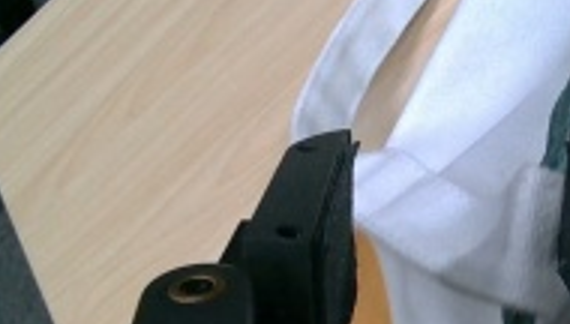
(1) Depth-wise, how much farther is the white woven-cloth bag at x=487, y=148 than the surface at x=292, y=256, in centimeters? Answer in JSON.
Solution: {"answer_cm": 10.2}
(2) What's the range from the camera to the surface at x=157, y=184, in centimeters? Answer in JSON.
Solution: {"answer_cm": 32.1}
(3) What is the direct line distance between the surface at x=319, y=181 and the white woven-cloth bag at x=487, y=148, in centimeters? Answer in JSON.
Solution: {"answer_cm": 10.0}
(4) At what distance from the camera does the surface at x=481, y=25 appear, in centimeters? Answer in JSON.
Solution: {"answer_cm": 19.8}
(5) The surface at x=109, y=112 from the surface at x=292, y=256, distance, in centimeters? Answer in JSON.
Solution: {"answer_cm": 28.8}
